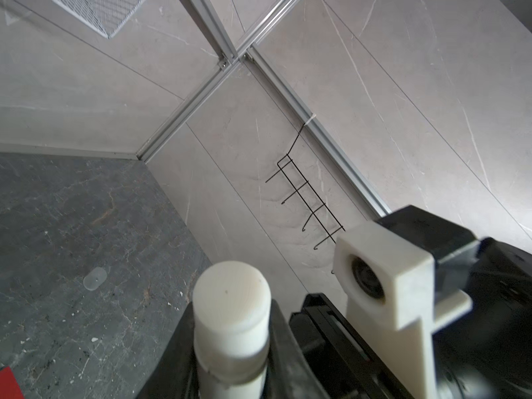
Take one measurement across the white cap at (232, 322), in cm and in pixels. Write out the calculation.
Physical span: about 2.1 cm
Opposite edges: (195, 322), (268, 322)
Span in the image = 268 - 195 = 73 px
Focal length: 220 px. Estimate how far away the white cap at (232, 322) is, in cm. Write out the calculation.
Distance = focal length * physical span / span in the image = 220 * 2.1 / 73 = 6.3 cm
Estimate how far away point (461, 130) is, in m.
0.54
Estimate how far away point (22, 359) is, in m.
0.26
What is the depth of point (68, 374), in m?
0.28
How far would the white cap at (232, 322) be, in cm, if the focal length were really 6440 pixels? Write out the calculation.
Distance = focal length * physical span / span in the image = 6440 * 2.1 / 73 = 185.3 cm
